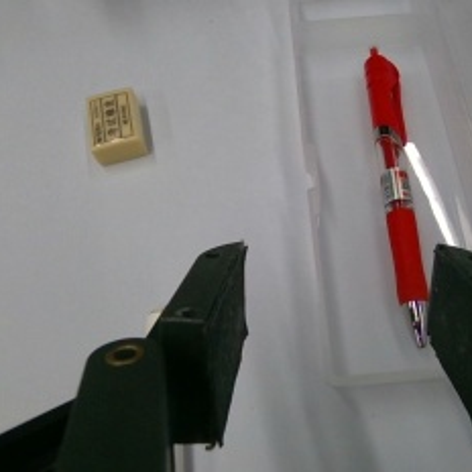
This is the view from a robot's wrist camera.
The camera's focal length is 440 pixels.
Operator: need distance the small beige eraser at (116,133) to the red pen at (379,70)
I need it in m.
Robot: roughly 0.126 m
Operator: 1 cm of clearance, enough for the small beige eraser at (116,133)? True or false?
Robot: False
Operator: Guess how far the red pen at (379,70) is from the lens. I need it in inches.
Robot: It's about 8.3 in away.
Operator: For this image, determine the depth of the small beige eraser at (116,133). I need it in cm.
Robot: The small beige eraser at (116,133) sits about 19.8 cm away.
